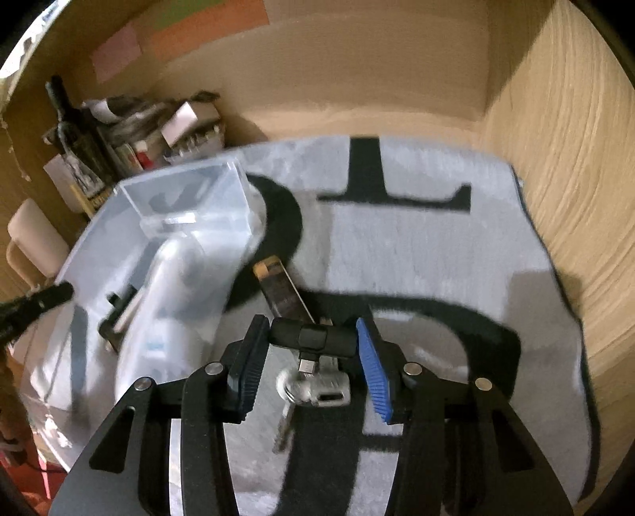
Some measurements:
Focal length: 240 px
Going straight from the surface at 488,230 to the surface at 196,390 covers 0.26 m.
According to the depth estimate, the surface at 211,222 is 0.24 m from the camera.
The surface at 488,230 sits 0.19 m from the camera.
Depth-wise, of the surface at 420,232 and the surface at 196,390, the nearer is the surface at 196,390.
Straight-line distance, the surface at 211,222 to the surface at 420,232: 0.21 m.
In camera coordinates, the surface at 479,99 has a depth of 0.24 m.
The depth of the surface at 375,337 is 0.10 m.
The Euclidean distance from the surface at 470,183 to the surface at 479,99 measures 0.17 m.
